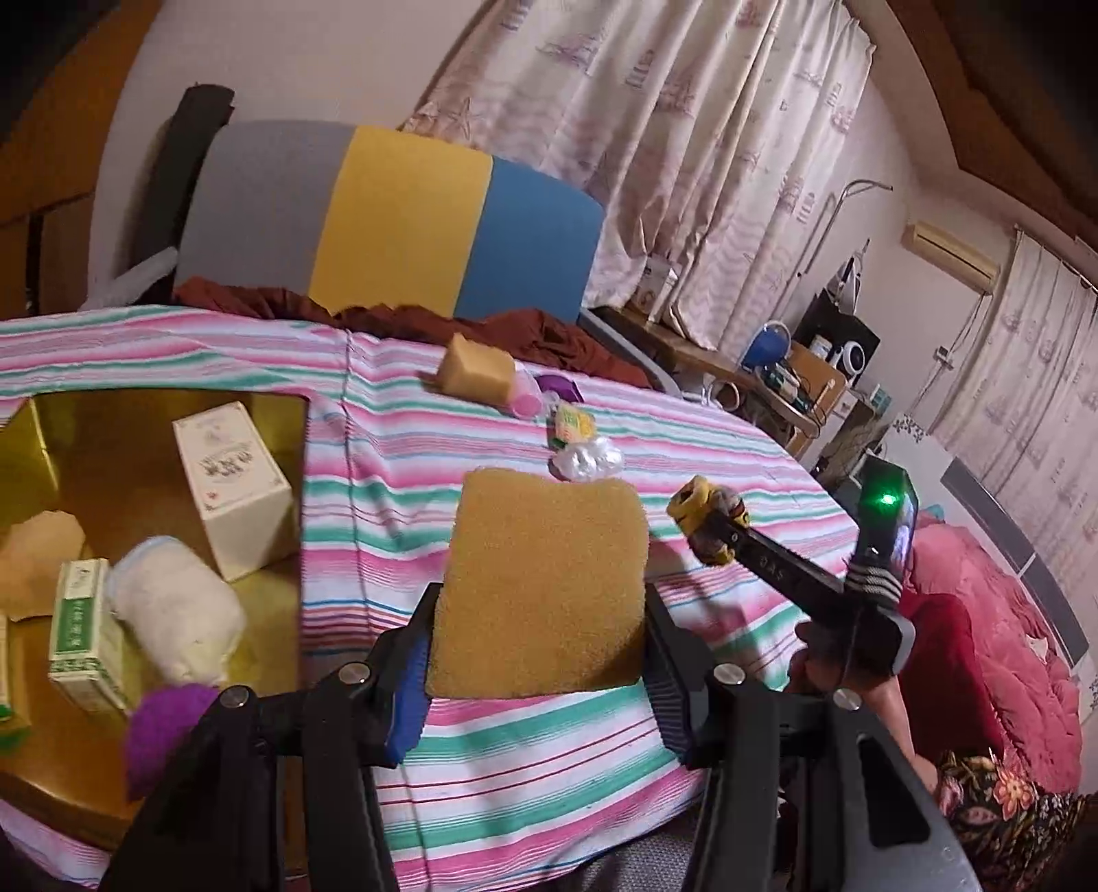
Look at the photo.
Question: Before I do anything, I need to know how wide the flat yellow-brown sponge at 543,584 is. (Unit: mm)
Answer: 54mm

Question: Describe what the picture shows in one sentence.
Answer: A gripper holds a tan sponge-like block above a striped cloth, with a gold container of small items on the left and a second gripper held by a person on the right.

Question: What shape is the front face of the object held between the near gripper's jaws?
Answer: Roughly square with rounded corners

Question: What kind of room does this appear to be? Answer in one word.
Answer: Bedroom

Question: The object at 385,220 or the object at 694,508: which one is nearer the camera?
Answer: the object at 694,508

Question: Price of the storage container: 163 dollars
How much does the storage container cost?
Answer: 163 dollars

